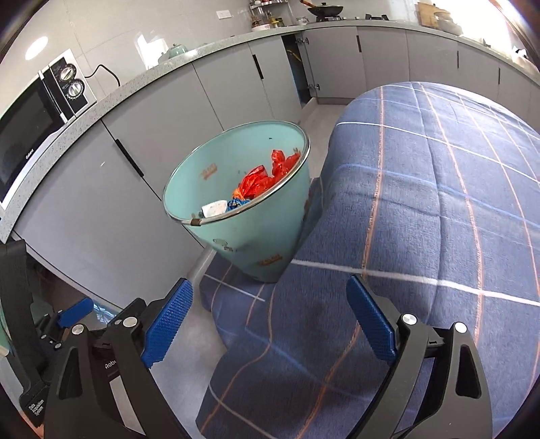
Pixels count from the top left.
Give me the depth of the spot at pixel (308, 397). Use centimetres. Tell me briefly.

Roughly 11.0 cm.

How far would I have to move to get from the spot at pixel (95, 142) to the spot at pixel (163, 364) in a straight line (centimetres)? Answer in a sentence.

That's roughly 85.3 cm.

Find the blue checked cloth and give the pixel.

(438, 189)

